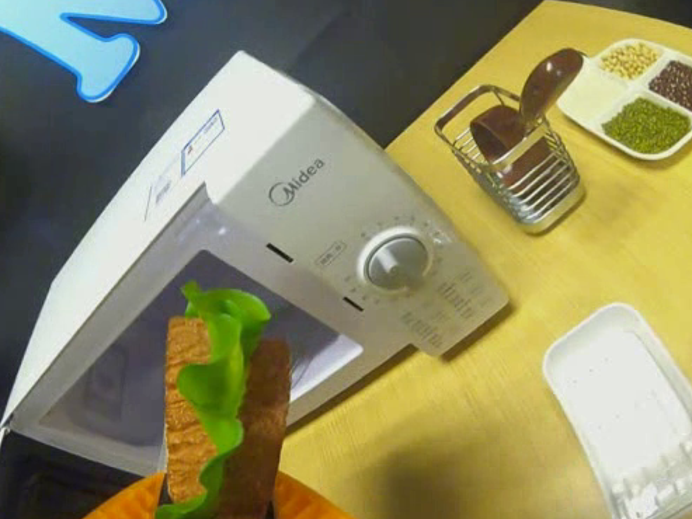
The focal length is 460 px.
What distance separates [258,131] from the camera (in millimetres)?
212

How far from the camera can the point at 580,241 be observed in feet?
1.10

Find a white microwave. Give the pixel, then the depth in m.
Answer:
(278, 191), 0.223 m

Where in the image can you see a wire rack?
[518, 152]

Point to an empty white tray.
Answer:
[635, 417]

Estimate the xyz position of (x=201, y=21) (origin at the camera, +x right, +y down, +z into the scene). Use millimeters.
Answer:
(-150, -334, 458)

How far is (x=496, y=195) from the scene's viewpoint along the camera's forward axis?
0.37m

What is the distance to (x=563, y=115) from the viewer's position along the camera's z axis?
0.41 meters

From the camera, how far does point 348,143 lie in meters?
0.22

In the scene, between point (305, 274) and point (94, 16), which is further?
point (94, 16)

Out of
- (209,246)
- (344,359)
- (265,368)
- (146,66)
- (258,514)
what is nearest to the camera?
(258,514)

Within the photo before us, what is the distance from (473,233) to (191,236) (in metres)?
0.27

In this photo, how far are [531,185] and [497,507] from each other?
0.26 m

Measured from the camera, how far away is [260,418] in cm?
12.4

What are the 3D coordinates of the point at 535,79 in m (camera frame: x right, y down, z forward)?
(0.115, -0.113, 0.221)

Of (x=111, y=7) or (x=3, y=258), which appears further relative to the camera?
(x=3, y=258)

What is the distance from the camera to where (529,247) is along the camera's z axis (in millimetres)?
368

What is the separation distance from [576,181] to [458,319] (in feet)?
0.55

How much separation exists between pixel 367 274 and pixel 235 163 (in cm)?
10.7

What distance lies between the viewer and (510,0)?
0.53 m
